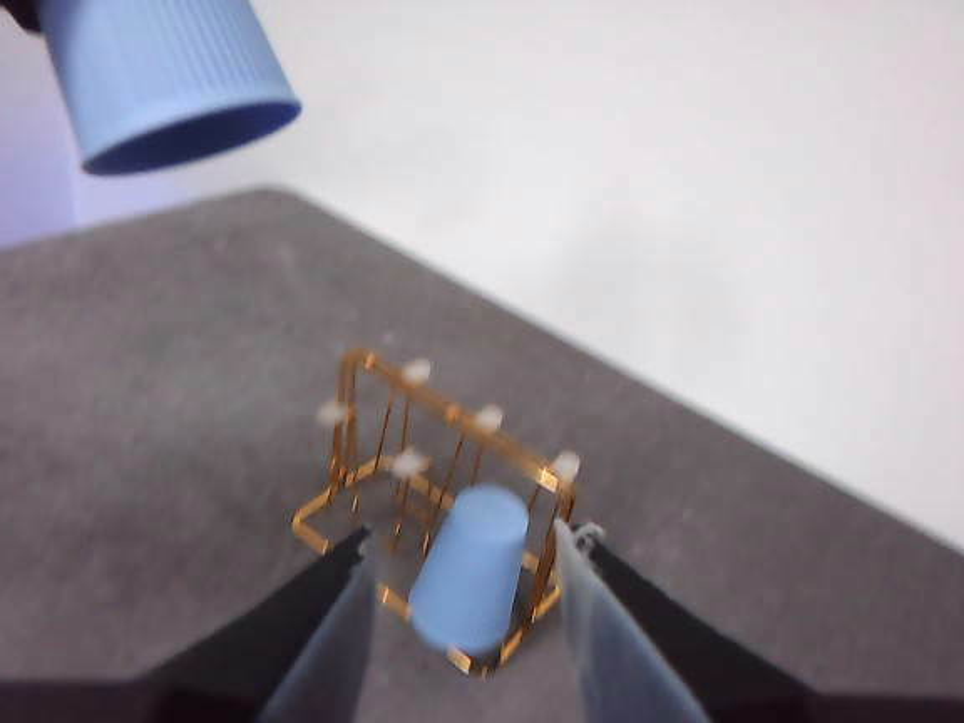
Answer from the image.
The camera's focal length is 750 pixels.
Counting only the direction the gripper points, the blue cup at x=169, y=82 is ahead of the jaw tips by 0.15 meters.
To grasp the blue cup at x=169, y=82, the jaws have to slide left.
